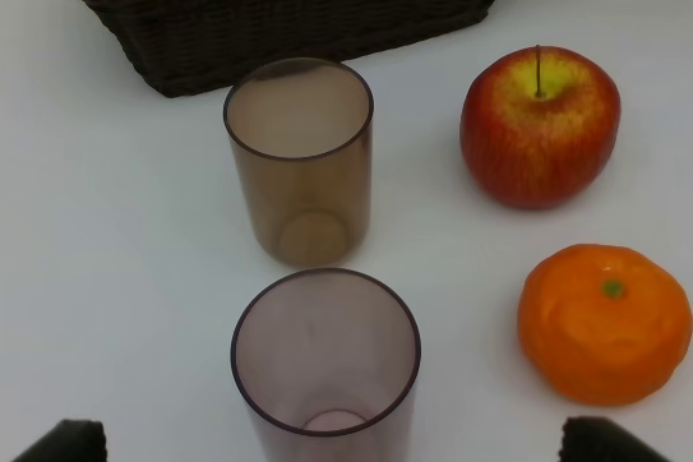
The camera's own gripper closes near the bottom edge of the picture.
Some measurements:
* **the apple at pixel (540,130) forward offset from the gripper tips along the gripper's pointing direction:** 0.29 m
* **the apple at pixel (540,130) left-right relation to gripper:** right
